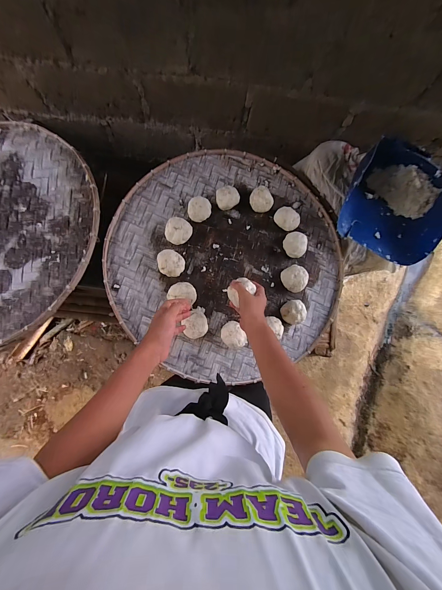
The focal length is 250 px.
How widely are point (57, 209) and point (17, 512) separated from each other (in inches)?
29.61

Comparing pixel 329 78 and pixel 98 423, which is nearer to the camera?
pixel 98 423

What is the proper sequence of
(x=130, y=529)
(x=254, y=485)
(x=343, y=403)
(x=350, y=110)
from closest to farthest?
(x=130, y=529) < (x=254, y=485) < (x=350, y=110) < (x=343, y=403)

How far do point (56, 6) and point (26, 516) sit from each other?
898mm

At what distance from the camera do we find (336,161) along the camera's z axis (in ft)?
2.774

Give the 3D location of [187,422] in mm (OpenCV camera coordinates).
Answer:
(-51, 191, 383)

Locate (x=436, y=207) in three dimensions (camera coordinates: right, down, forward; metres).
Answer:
(0.661, -0.267, 0.782)

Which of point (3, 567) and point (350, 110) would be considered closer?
point (3, 567)

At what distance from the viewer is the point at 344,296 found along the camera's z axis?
1382 millimetres

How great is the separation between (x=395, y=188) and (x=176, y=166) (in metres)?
0.712

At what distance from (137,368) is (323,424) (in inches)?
12.28

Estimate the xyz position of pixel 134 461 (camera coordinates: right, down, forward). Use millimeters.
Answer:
(-88, 169, 259)

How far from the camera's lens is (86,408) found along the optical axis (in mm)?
392

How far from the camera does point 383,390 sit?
56.48 inches

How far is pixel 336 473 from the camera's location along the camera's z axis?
0.286 meters

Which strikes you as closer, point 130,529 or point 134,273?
point 130,529

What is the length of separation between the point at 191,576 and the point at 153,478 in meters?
0.090

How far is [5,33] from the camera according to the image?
1.997 ft

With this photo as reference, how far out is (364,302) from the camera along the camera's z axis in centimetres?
141.2

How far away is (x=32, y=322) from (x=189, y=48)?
31.36 inches

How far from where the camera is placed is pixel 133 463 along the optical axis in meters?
0.255

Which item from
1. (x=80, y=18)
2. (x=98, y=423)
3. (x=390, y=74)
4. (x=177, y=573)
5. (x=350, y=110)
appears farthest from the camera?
(x=350, y=110)

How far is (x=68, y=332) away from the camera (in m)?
1.296
